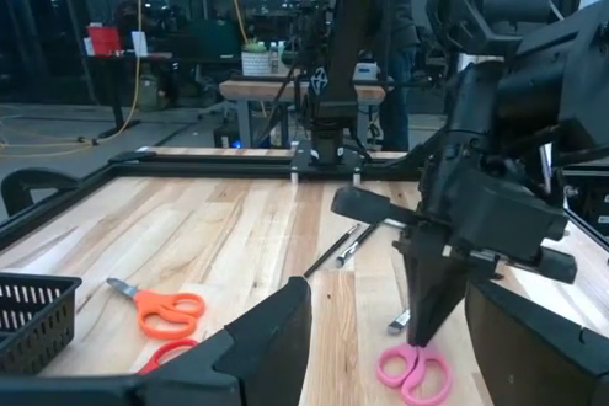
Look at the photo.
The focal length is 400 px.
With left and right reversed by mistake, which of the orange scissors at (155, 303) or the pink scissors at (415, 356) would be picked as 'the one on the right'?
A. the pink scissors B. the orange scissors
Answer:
B
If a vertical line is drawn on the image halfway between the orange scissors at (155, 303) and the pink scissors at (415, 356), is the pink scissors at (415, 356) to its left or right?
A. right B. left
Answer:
A
